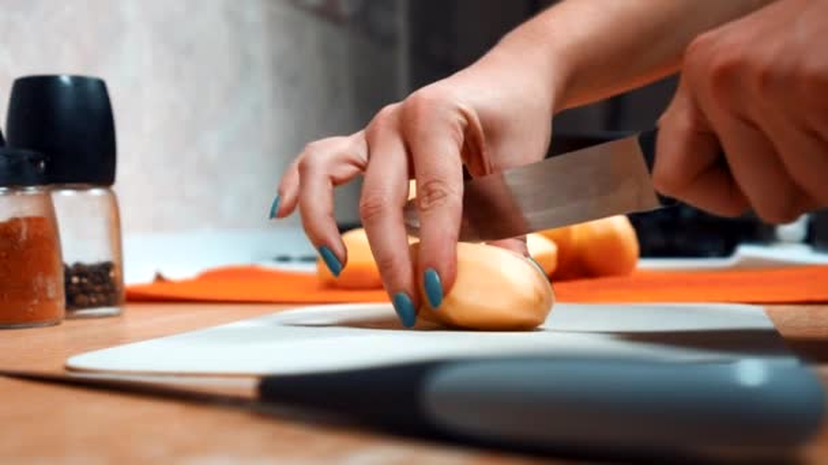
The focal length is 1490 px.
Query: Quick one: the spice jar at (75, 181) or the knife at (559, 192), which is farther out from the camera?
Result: spice jar
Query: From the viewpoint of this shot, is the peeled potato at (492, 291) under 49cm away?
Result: No
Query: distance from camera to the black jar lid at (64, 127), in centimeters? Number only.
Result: 96.6
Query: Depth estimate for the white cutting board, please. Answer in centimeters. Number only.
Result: 73.6
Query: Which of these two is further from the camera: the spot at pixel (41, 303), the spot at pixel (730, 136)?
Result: spot at pixel (41, 303)
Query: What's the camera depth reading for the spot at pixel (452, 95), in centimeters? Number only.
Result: 85.3
